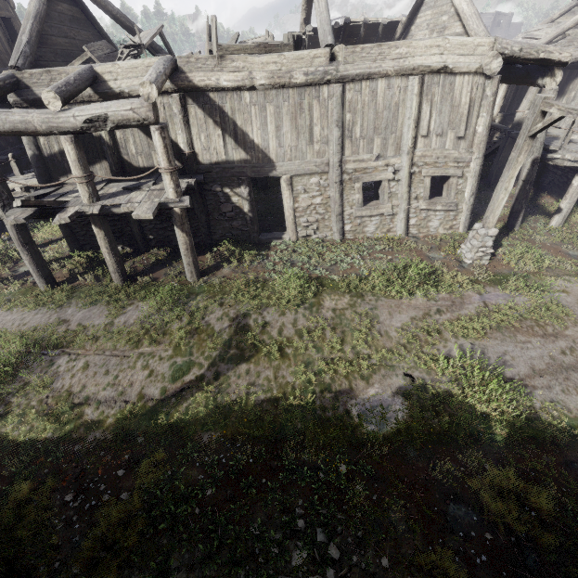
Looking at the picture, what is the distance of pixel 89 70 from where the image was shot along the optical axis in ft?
26.8

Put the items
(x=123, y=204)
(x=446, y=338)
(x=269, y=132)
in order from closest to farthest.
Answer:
(x=446, y=338), (x=123, y=204), (x=269, y=132)

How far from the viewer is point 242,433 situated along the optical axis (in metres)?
5.78

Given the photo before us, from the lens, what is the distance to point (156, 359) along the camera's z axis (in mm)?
7140

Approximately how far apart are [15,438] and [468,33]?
15.7 meters

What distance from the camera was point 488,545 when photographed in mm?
4502

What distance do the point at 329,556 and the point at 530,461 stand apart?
12.9ft

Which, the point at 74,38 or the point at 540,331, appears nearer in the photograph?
the point at 540,331

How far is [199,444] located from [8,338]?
20.5 feet

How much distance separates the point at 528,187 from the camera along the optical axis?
35.2 ft

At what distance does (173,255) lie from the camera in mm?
10867

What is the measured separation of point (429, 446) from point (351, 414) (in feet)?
4.87

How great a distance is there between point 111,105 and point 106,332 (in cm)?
557

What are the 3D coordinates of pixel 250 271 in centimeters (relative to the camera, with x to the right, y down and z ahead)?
(-132, -61, 1005)

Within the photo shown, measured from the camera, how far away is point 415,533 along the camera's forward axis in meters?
4.58

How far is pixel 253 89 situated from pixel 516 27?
9065cm

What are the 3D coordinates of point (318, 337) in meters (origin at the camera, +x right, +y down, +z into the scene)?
(0.75, 1.22, 7.54)

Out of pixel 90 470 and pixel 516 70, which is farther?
pixel 516 70

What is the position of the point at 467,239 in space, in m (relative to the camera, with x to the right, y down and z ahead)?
(6.09, -1.69, 10.12)

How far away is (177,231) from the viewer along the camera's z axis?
345 inches

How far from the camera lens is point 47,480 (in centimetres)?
510

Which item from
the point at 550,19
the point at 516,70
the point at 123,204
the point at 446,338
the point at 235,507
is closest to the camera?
the point at 235,507

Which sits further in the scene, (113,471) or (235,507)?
(113,471)
